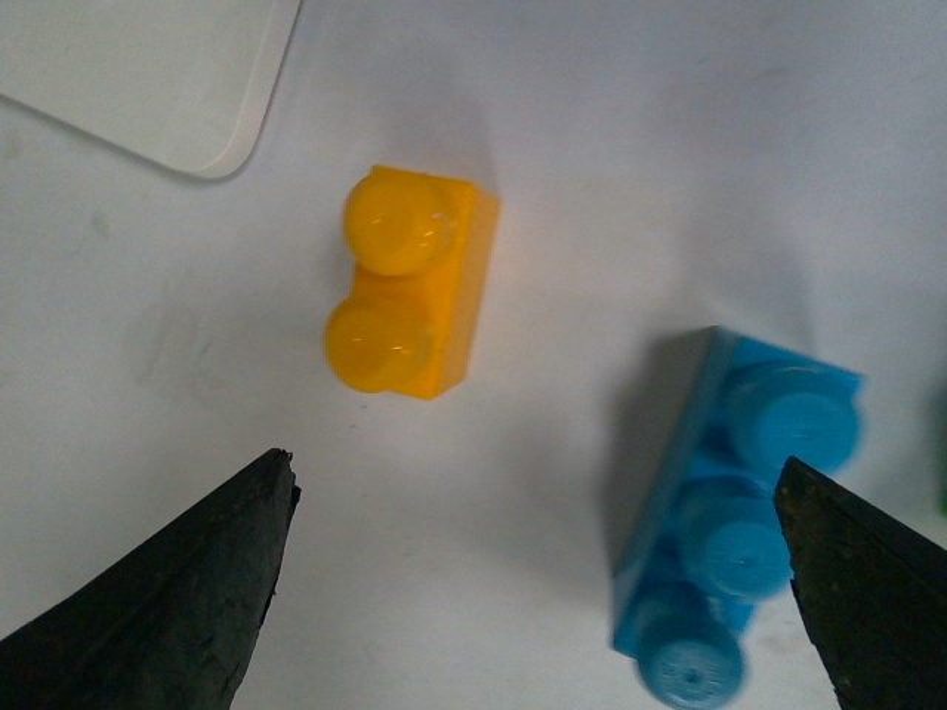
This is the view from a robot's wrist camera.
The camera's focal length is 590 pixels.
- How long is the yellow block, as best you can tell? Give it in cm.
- 6.4 centimeters
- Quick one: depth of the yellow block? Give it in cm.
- 16.4 centimeters
